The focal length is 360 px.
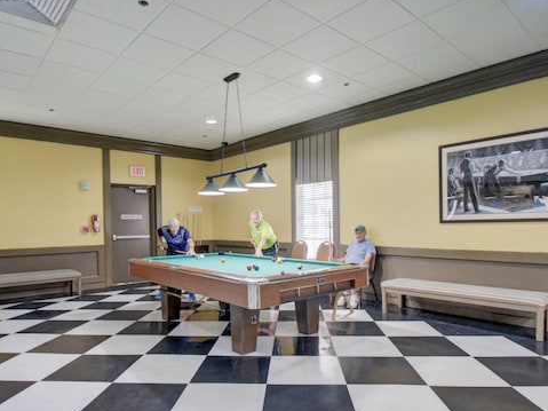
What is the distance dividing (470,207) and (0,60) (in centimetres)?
535

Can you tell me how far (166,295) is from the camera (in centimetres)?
422

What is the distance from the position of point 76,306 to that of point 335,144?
182 inches

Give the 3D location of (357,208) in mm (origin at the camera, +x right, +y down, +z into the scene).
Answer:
(1256, 60, 5360)

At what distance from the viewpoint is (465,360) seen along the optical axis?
298cm

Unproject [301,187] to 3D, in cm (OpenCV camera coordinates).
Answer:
(48, -31, 624)

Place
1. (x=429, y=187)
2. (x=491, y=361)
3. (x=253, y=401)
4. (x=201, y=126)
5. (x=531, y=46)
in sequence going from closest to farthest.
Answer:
(x=253, y=401) → (x=491, y=361) → (x=531, y=46) → (x=429, y=187) → (x=201, y=126)

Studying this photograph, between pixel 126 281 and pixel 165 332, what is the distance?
142 inches

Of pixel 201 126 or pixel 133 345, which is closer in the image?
pixel 133 345

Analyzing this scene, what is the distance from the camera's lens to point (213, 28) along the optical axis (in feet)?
10.3

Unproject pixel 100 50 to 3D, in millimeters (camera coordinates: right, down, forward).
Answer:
(-1683, -1488, 3504)

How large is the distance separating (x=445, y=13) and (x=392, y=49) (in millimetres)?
648

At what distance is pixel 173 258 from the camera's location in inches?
187

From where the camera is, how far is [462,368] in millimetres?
2824

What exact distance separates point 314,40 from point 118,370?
133 inches

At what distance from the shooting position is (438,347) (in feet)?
10.8

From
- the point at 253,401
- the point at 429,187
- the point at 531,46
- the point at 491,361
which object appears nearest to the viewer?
the point at 253,401

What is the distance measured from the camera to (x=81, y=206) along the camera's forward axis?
21.1 feet

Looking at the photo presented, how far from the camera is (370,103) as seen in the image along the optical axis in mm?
5176

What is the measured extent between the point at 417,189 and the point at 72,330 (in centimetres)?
454

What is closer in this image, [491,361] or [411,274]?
[491,361]

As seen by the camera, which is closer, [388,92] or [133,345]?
[133,345]

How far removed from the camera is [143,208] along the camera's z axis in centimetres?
733
